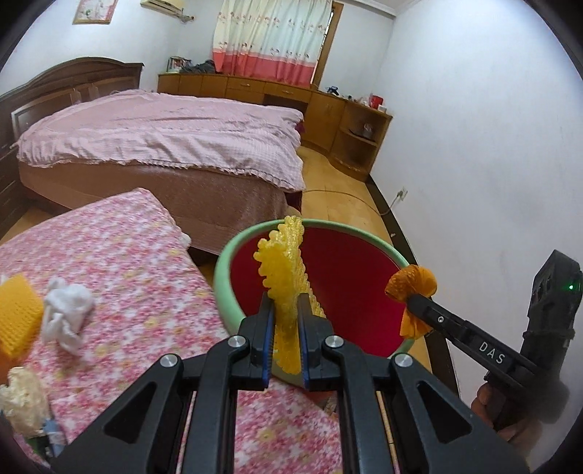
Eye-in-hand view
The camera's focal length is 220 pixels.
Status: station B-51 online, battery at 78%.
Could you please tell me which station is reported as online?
The station reported as online is B-51.
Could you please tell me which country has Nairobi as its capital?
Nairobi is the capital of Kenya.
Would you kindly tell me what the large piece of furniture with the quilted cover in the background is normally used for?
It is a bed, which is normally used for sleeping or resting.
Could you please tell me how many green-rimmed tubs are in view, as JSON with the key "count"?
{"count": 1}
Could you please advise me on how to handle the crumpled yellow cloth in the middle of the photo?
Please grip it firmly enough that it doesn't slip, and keep its loose end from snagging on anything as you move it.
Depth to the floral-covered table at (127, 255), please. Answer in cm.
about 22 centimeters
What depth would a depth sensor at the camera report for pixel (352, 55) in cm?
about 223 centimeters
